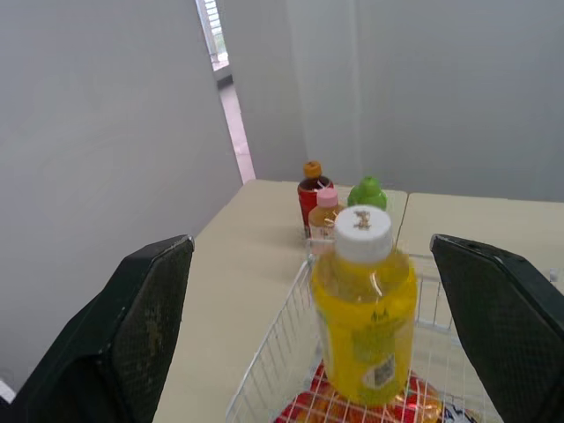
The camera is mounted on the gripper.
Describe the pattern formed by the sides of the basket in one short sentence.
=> The sides form an open grid of thin white wires.
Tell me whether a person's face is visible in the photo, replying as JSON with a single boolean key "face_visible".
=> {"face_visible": false}
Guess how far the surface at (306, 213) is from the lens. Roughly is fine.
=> about 23 inches
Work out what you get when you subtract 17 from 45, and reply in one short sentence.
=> Subtracting 17 from 45 gives 28.
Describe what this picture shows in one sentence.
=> Two dark gripper fingers frame a yellow bottle with a white cap at a white wire basket holding red packages, with more bottles on a pale table behind it.
